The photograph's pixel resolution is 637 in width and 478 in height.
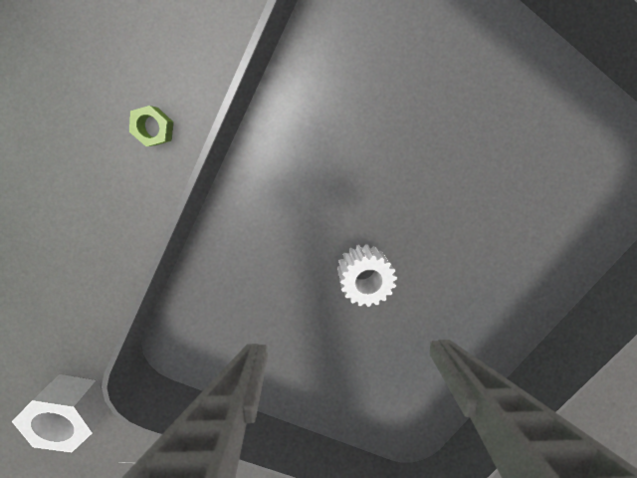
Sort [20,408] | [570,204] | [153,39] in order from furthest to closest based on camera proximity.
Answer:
1. [20,408]
2. [570,204]
3. [153,39]

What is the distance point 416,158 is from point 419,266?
0.063 metres

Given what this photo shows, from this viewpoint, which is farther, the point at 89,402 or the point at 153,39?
the point at 89,402

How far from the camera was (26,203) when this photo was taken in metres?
0.154

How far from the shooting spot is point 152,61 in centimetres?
13.6

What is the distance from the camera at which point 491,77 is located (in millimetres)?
144

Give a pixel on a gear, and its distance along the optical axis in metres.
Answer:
(368, 285), 0.169 metres

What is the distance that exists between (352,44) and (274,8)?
0.046 m

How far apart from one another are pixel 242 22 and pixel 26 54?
0.098 meters

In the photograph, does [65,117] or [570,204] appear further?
[570,204]

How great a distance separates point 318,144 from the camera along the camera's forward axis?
5.89 inches

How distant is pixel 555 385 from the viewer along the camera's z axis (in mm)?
180

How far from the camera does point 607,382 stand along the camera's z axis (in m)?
0.220

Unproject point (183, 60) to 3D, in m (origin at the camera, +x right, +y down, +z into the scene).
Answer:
(-0.063, -0.083, 0.137)

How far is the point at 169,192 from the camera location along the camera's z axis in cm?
15.6

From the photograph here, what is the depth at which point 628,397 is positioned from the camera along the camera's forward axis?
0.742ft

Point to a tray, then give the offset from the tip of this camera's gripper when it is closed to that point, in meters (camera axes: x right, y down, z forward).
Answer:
[418, 175], offset (0.045, -0.064, 0.076)

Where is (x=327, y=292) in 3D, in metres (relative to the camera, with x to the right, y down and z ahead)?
(0.006, 0.032, 0.178)

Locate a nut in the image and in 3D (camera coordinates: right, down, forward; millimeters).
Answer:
[141, 129], at (-85, -52, 142)

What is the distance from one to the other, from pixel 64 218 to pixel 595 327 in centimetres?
30.8
